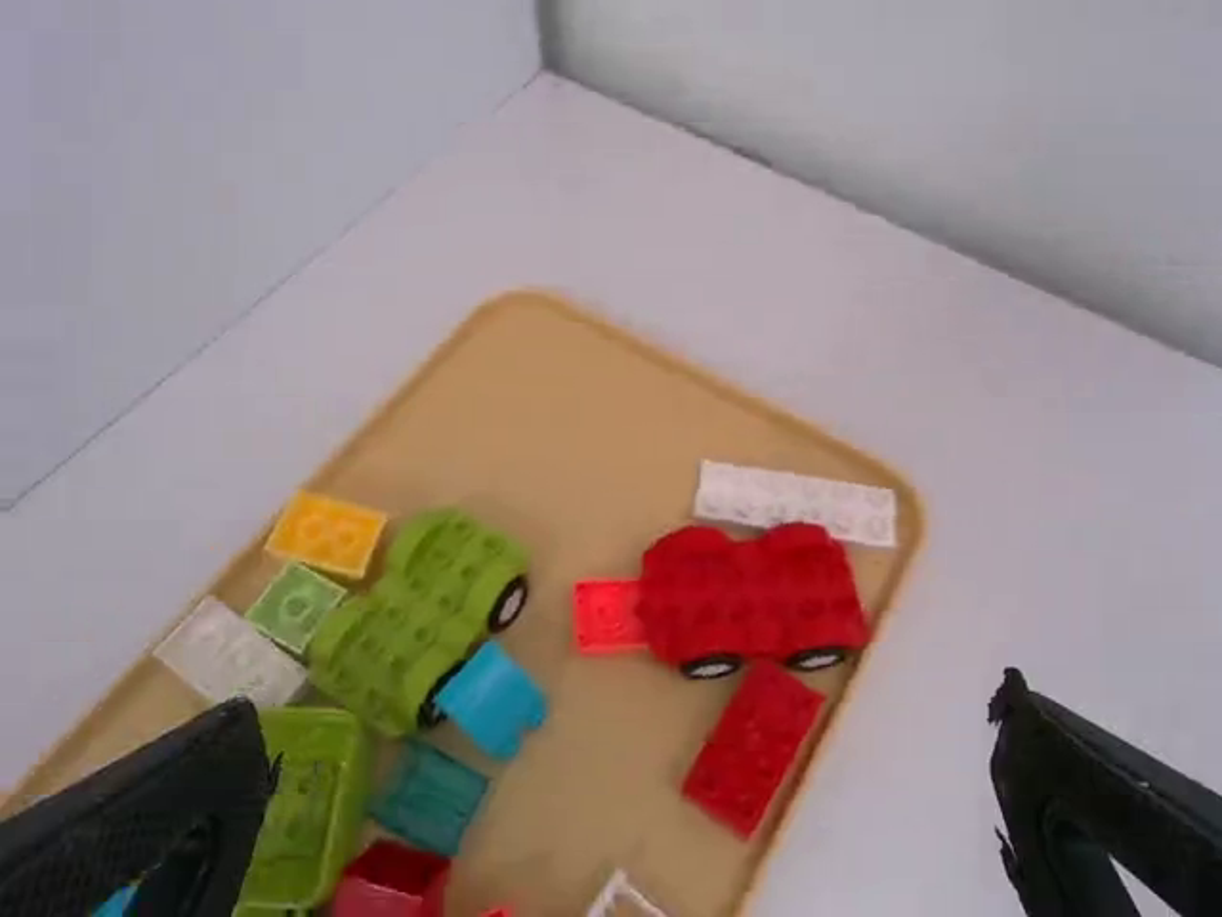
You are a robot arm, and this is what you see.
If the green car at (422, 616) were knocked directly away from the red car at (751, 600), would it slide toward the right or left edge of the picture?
left
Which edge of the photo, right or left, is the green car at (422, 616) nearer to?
left
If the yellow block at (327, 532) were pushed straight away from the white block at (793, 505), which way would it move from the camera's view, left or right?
left
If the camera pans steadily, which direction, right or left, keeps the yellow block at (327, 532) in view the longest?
left
